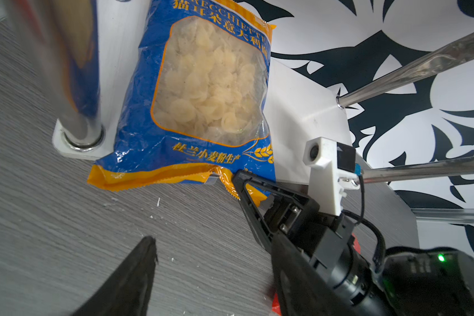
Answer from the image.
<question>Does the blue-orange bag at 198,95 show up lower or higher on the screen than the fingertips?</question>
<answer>higher</answer>
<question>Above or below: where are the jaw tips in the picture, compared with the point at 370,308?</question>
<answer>above</answer>
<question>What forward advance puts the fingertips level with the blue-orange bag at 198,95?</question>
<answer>12.2 cm</answer>
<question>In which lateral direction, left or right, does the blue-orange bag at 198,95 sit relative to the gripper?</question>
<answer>left</answer>
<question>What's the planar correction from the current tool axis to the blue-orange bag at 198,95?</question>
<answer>1.2 cm left, 4.2 cm up</answer>
